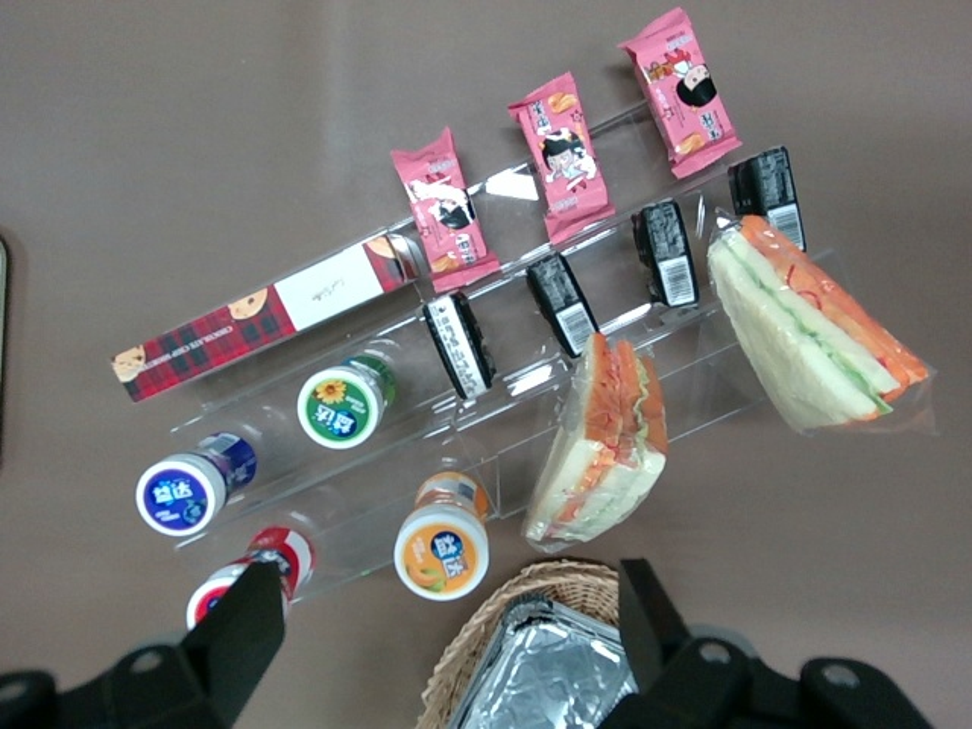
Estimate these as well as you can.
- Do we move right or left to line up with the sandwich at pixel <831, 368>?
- I'd say right.
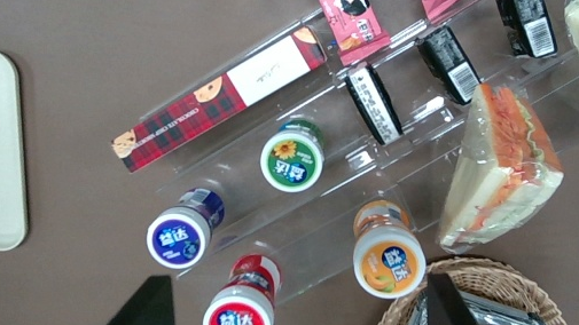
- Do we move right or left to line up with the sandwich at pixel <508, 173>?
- I'd say right.
